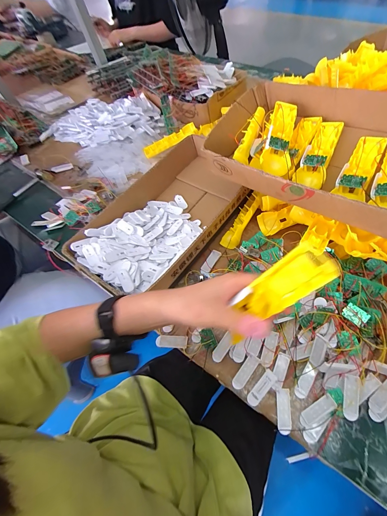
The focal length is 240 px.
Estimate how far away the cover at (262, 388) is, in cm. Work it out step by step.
Opposite edges: (273, 372), (249, 405)
Real size ≈ 6.3 cm
Size in pixels = √((273 - 249)² + (405 - 372)²) = 41 px
Distance from the camera = focal length · real size / size in pixels = 240 · 6.3 / 41 = 36.9 cm
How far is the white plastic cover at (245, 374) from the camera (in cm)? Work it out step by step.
Opposite edges: (255, 356), (234, 389)
Real size ≈ 6.3 cm
Size in pixels = √((255 - 234)² + (389 - 356)²) = 39 px
Distance from the camera = focal length · real size / size in pixels = 240 · 6.3 / 39 = 38.8 cm
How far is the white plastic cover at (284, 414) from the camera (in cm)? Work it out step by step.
Opposite edges: (283, 388), (285, 435)
Real size ≈ 7.1 cm
Size in pixels = √((285 - 283)² + (435 - 388)²) = 47 px
Distance from the camera = focal length · real size / size in pixels = 240 · 7.1 / 47 = 36.3 cm
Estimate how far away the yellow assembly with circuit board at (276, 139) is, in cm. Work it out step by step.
Opposite edges: (290, 103), (271, 175)
Real size ≈ 13.5 cm
Size in pixels = √((290 - 271)² + (175 - 103)²) = 74 px
Distance from the camera = focal length · real size / size in pixels = 240 · 13.5 / 74 = 43.8 cm
